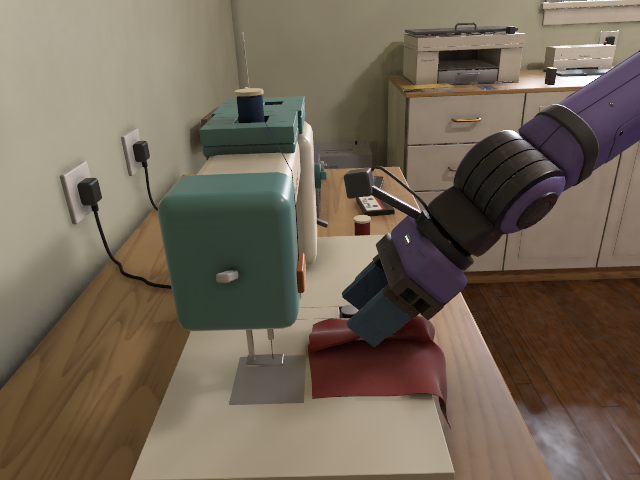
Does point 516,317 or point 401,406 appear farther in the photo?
point 516,317

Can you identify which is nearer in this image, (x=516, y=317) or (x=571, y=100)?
(x=571, y=100)

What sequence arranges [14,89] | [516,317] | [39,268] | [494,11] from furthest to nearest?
1. [494,11]
2. [516,317]
3. [39,268]
4. [14,89]

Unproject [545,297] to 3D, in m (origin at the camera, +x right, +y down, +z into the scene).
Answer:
(0.971, 0.248, 2.133)

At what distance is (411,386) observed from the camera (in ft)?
1.533

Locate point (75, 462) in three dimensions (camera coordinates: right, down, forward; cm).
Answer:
(-24.4, 22.2, 49.4)

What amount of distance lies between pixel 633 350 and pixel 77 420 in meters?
1.884

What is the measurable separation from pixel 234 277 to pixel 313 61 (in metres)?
2.191

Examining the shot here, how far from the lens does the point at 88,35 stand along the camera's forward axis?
0.887 meters

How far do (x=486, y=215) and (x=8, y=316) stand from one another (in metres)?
0.599

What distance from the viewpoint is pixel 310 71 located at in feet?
7.882

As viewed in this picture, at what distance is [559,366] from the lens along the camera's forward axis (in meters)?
1.728

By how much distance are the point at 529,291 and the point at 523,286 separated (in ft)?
0.149

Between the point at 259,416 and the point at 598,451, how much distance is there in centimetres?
134.3

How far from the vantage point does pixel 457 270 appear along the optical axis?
449 millimetres

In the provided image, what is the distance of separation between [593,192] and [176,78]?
168.8 centimetres

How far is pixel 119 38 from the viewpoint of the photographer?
3.351ft

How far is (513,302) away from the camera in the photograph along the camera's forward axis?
210.8cm

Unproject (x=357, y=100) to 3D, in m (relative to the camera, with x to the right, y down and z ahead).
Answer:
(0.186, -0.692, 2.459)

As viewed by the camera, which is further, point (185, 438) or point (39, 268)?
point (39, 268)

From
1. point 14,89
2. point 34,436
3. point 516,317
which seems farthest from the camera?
point 516,317

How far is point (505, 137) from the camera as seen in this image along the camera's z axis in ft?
1.451

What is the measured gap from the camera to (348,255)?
730 millimetres
